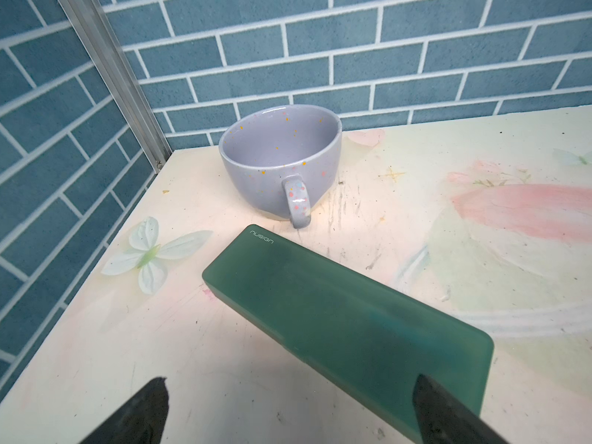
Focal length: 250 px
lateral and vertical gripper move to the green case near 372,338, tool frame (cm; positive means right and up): [5.5, -4.7]
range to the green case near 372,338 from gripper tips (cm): 9.2
